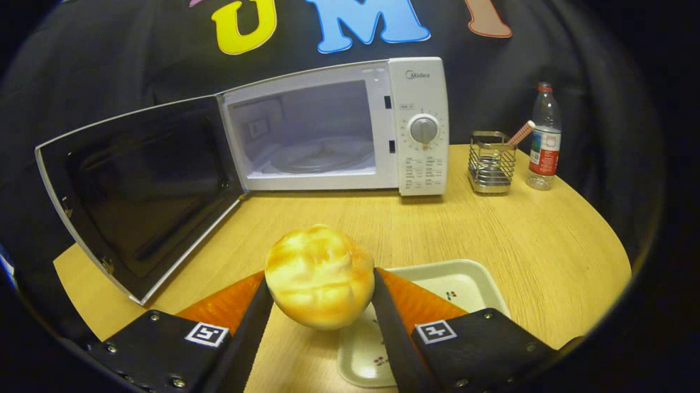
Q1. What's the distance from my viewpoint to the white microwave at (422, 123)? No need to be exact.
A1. About 11 inches

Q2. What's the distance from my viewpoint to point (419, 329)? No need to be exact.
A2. About 3 inches

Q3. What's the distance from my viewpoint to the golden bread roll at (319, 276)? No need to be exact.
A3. About 4 inches

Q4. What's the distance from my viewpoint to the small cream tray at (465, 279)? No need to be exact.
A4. About 8 inches

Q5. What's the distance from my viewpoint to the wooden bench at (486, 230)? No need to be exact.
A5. About 11 inches

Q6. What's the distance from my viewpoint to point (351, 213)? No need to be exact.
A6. About 14 inches

